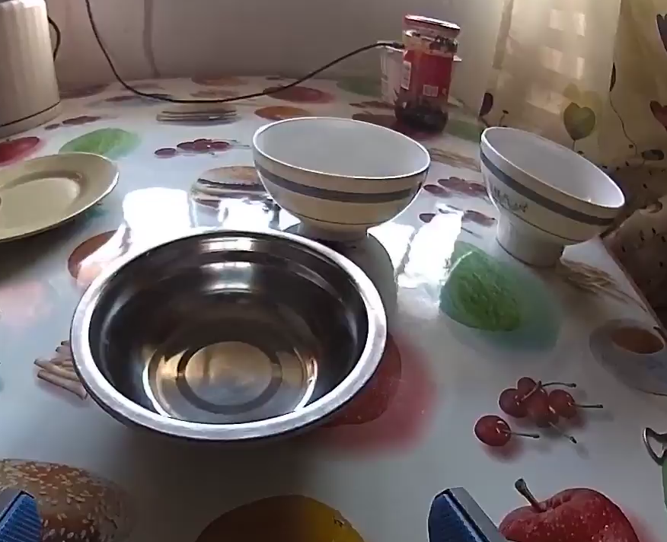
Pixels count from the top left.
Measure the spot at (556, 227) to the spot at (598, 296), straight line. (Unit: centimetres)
7.3
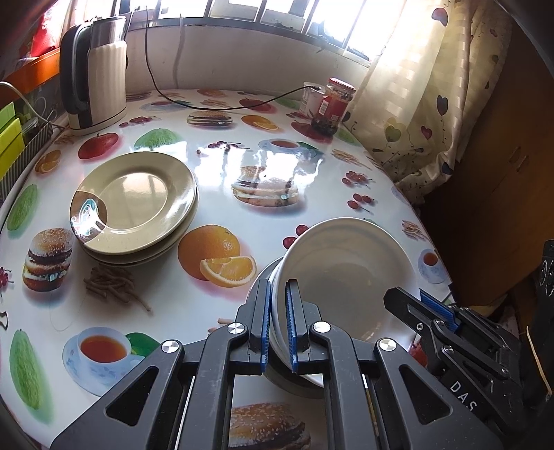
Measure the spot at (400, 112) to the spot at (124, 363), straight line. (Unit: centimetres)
73.9
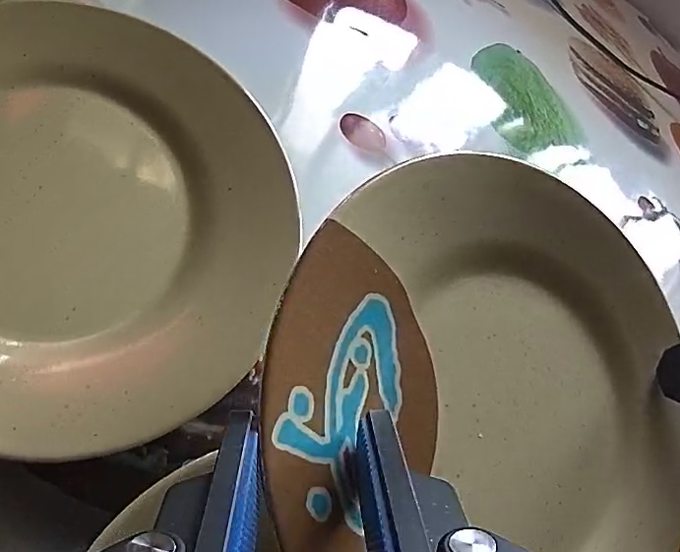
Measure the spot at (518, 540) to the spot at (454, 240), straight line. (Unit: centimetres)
8.1
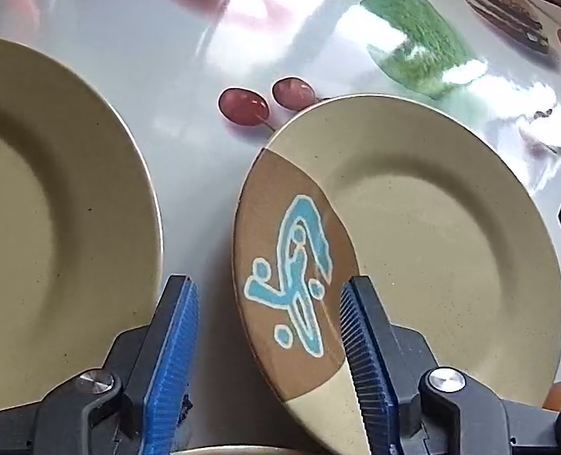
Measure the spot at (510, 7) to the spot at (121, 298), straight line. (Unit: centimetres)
34.9
